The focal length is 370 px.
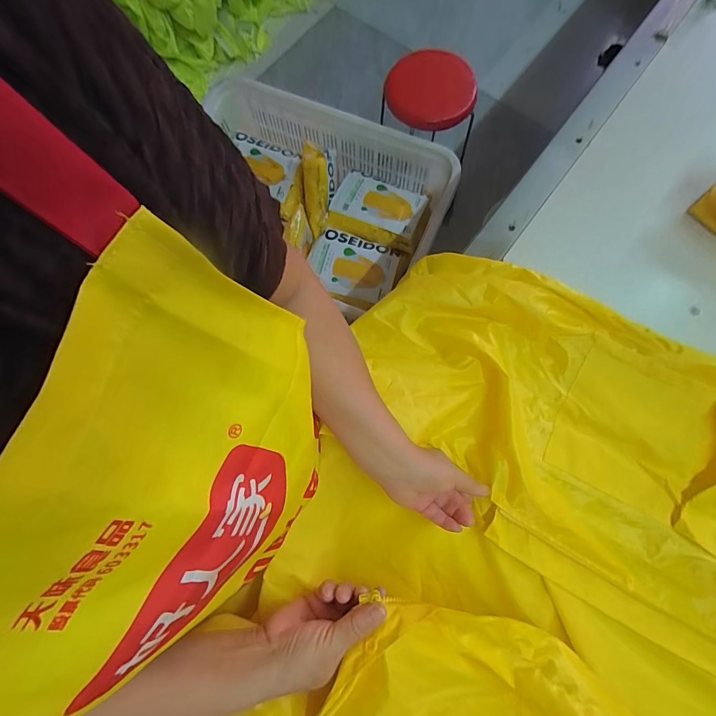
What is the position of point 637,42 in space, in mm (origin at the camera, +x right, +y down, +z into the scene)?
(466, -524, 614)

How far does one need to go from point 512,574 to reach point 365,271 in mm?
873

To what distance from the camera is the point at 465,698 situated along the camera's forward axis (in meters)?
0.350

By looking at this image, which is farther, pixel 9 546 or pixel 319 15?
pixel 319 15

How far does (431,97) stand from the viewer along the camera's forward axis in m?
1.045

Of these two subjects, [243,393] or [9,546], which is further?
[243,393]

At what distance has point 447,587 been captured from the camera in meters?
0.410

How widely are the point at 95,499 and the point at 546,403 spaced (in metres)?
0.464

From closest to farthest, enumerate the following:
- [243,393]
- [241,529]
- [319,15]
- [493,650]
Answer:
[243,393] < [241,529] < [493,650] < [319,15]

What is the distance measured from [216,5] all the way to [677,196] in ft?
5.491

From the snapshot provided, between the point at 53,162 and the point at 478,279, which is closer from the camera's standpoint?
the point at 53,162

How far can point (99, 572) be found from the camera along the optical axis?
17.3 cm

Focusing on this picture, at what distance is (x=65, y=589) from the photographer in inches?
6.61

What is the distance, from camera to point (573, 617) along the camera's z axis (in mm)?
394

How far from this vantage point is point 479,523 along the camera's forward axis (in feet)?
1.383

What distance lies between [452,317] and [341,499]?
0.877ft

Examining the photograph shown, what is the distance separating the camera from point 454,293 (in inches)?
18.43

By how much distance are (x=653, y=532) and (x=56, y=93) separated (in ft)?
1.963

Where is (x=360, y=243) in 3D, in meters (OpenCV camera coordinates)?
(0.010, -0.350, 1.133)

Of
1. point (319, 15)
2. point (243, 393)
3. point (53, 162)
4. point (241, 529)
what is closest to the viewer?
point (53, 162)

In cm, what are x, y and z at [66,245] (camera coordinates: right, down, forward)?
(-10.7, -4.1, 14.0)

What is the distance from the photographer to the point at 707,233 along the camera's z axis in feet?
1.712

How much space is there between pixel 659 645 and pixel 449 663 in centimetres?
25.1
